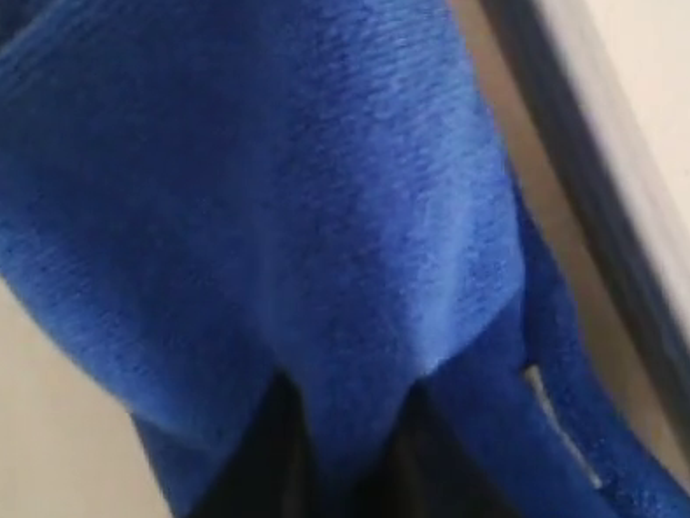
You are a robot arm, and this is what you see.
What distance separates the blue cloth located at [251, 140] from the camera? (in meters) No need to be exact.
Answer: 0.11 meters
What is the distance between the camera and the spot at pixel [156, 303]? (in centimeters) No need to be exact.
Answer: 12 centimeters
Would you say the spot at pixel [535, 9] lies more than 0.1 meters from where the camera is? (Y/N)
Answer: Y
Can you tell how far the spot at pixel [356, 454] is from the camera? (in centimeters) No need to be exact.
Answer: 10 centimeters
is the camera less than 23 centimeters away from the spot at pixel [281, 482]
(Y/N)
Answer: Y
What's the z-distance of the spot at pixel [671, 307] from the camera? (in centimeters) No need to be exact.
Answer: 15 centimeters
